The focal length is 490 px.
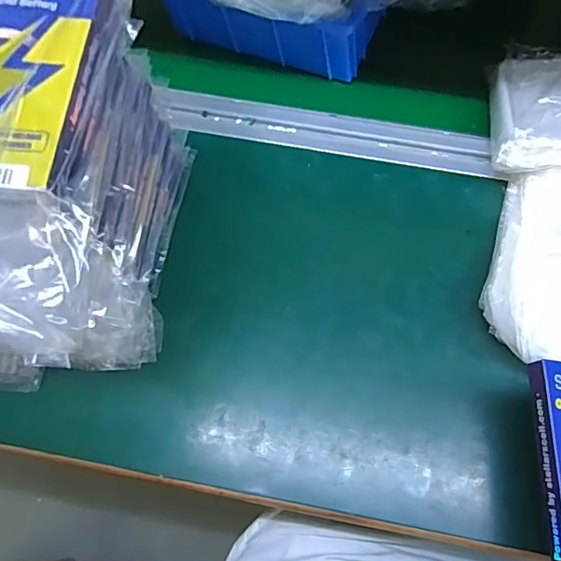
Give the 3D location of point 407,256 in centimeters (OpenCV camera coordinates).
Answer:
(10.6, -1.8, 39.3)

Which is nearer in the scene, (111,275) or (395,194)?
(111,275)

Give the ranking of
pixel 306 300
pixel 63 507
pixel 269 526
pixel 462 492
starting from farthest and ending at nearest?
pixel 63 507, pixel 269 526, pixel 306 300, pixel 462 492

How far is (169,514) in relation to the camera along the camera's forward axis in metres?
1.011

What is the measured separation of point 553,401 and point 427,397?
0.360 ft

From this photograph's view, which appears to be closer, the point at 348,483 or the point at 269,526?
the point at 348,483

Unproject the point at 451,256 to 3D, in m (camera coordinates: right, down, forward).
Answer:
(0.140, -0.018, 0.385)

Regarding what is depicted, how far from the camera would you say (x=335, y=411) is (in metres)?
0.351

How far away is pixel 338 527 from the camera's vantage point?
399 millimetres

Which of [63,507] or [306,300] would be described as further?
[63,507]

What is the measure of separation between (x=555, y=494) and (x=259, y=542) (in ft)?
0.984

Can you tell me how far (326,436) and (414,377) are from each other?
3.09 inches

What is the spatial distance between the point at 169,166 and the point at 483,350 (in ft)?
0.931

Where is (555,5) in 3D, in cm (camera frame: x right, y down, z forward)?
(36.4, -35.6, 63.9)

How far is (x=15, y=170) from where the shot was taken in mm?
278

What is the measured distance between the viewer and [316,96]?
533 mm

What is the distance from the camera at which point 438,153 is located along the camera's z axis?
43.9cm

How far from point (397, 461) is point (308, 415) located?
0.242ft

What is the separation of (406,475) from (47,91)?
302 millimetres

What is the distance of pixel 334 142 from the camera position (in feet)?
1.549

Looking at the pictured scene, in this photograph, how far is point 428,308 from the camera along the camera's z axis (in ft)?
1.210

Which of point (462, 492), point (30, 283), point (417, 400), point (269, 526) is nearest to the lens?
point (30, 283)

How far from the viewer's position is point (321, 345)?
37.5cm
